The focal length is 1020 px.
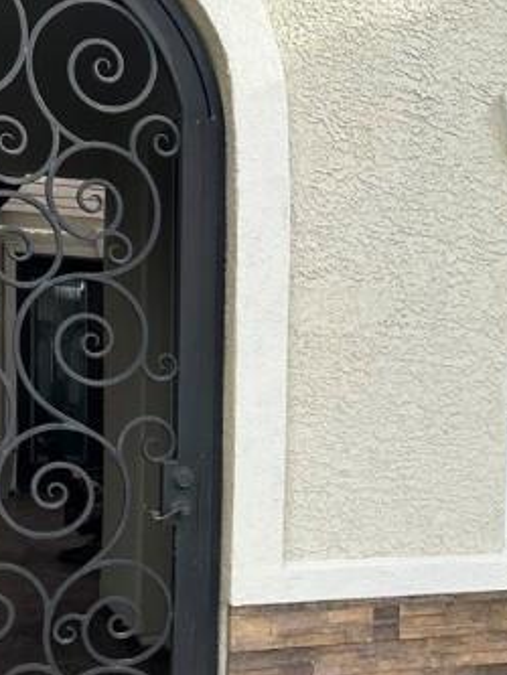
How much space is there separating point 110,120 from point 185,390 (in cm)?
323

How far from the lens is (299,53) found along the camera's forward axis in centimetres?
382

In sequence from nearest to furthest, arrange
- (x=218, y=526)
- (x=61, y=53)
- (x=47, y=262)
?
(x=218, y=526), (x=61, y=53), (x=47, y=262)

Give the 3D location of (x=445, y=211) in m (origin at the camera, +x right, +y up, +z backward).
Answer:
(0.74, 0.48, -3.99)

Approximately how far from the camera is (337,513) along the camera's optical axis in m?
3.85

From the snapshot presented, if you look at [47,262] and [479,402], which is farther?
[47,262]

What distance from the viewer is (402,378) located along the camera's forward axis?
3.93m

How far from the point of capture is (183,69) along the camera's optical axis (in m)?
3.79

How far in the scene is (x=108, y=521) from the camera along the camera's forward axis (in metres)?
7.05

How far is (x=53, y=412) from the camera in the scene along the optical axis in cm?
366

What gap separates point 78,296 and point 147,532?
5.79 meters

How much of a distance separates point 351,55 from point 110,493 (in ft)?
13.8

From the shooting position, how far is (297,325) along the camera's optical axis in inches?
149

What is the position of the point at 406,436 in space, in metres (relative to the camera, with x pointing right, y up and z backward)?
(0.60, -0.39, -3.93)

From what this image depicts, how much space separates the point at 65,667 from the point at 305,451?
3297 millimetres

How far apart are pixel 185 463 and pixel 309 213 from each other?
3.36 ft

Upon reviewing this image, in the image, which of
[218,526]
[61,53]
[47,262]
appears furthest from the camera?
[47,262]

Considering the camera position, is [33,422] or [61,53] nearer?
[61,53]

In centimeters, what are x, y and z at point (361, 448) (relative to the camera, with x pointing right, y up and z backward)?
(42, -43, -388)

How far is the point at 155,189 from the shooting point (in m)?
3.77

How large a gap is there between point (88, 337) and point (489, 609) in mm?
1930

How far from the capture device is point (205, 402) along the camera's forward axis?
3.80 metres

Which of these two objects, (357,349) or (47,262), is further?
(47,262)
